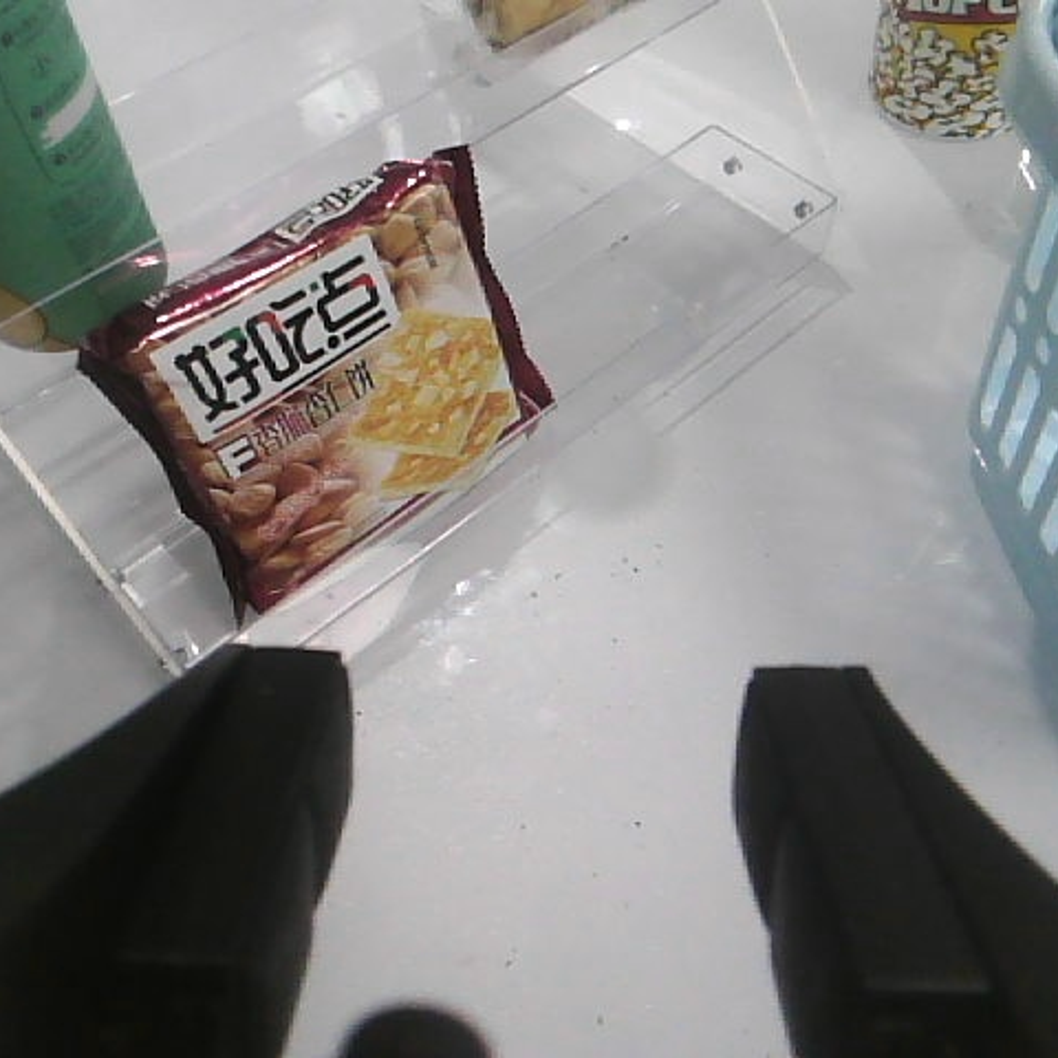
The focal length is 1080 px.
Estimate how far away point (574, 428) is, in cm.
46.1
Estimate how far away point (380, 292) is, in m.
0.362
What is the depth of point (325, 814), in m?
0.104
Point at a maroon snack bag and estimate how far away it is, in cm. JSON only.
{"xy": [333, 375], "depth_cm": 36.2}
